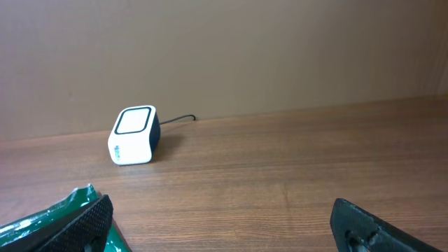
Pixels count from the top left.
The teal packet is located 39.8 centimetres from the end effector's fingertips.
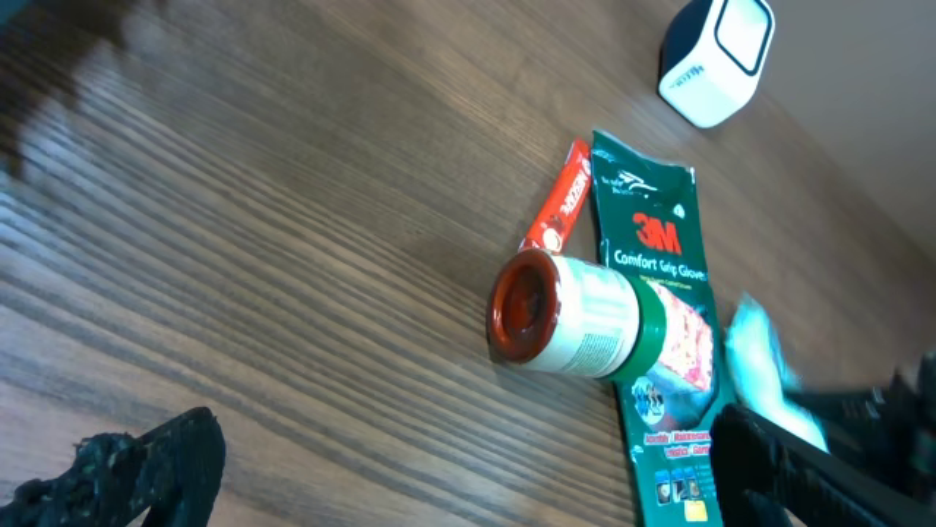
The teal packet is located 31.5 centimetres from the end effector's fingertips.
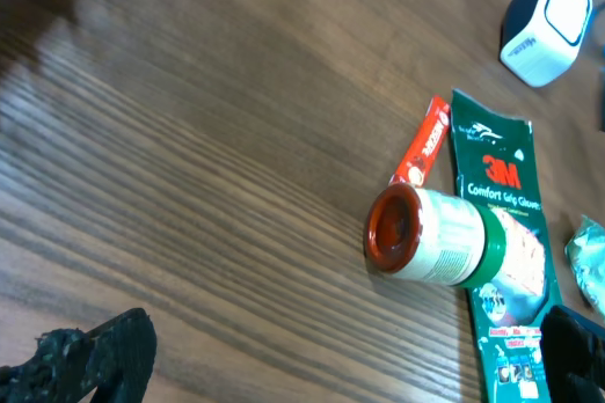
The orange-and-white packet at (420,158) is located 25.5 centimetres from the end effector's fingertips.
